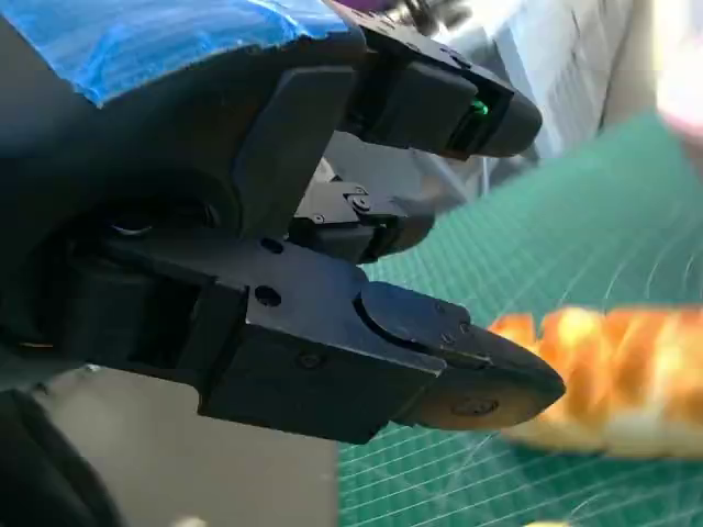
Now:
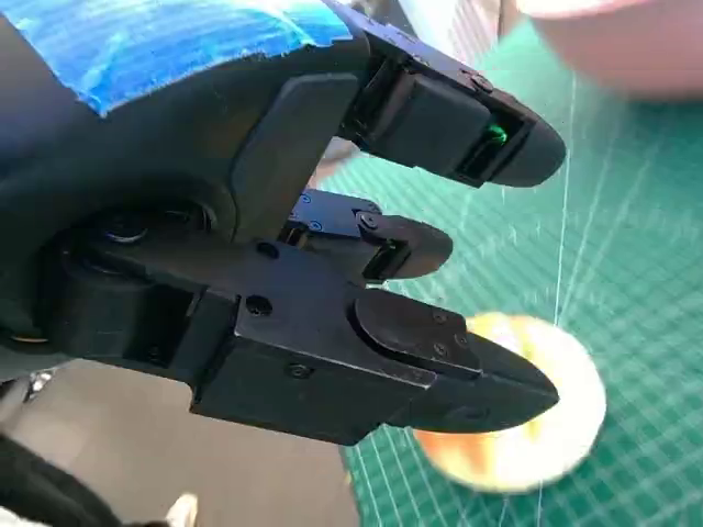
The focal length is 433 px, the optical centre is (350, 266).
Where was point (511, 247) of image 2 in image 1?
hidden
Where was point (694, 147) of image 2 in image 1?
out of view
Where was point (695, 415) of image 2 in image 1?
out of view
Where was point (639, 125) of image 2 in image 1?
out of view
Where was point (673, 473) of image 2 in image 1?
out of view
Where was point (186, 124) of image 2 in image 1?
on the gripper
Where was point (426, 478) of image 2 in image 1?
out of view
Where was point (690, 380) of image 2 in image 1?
out of view
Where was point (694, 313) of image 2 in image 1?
out of view
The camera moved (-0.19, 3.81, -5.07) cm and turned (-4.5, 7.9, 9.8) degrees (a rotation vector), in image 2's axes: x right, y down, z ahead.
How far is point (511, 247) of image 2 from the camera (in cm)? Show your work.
Same point in image 1: hidden, so can't triangulate
Depth by eye ≈ 27.1 cm
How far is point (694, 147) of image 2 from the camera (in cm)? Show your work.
Same point in image 1: out of view, so can't triangulate
Depth by eye ≈ 23.9 cm
